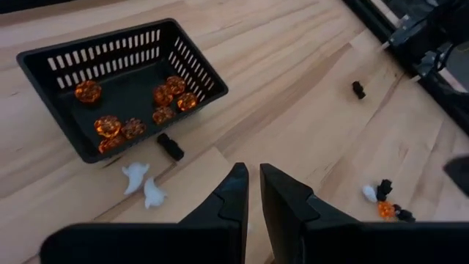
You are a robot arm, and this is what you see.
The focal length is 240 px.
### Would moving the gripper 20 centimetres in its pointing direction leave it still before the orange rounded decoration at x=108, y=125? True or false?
False.

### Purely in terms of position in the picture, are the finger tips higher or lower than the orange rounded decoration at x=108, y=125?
Lower.

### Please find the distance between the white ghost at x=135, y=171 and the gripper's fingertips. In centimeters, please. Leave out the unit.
16.9

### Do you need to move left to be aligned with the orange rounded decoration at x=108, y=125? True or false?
True.

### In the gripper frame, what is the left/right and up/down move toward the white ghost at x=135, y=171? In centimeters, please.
left: 11.1, down: 6.0

